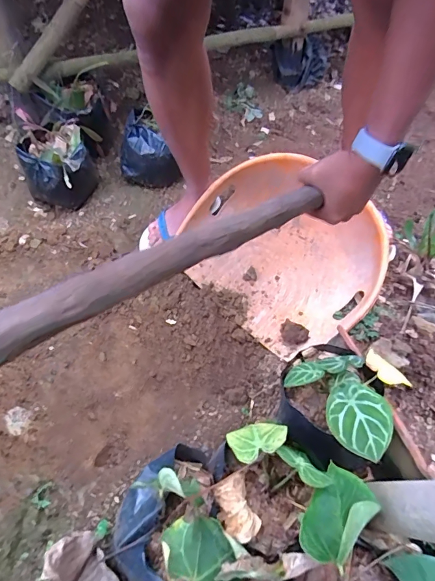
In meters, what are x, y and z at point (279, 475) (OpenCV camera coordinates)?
(0.090, 0.269, 0.567)

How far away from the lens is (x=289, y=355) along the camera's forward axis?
78.7cm

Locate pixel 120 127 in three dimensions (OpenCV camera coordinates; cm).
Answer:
(-26.3, -44.3, 105.7)

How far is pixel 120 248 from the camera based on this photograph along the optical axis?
34.55 inches

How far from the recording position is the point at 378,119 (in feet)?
1.492

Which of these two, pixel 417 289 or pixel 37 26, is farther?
pixel 37 26

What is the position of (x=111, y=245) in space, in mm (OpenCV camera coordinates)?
(-237, -99, 869)

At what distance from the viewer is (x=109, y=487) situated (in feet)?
2.182

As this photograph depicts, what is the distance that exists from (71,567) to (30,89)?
0.953 m

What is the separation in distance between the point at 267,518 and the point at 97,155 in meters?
0.892

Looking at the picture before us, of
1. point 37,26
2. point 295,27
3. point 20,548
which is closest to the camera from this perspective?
point 20,548

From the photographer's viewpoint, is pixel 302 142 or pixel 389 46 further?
pixel 302 142

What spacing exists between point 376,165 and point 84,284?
1.175 feet

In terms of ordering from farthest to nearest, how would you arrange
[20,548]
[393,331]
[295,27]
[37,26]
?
1. [37,26]
2. [295,27]
3. [393,331]
4. [20,548]

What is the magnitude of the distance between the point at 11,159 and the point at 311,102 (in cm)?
90.2

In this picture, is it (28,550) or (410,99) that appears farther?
(28,550)

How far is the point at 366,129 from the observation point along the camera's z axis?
1.551 ft

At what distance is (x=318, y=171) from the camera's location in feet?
1.630

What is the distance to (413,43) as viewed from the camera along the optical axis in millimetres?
395

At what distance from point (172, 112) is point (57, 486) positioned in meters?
0.646

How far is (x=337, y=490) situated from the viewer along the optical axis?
510 millimetres

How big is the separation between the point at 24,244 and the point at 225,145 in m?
0.609

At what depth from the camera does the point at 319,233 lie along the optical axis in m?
0.978
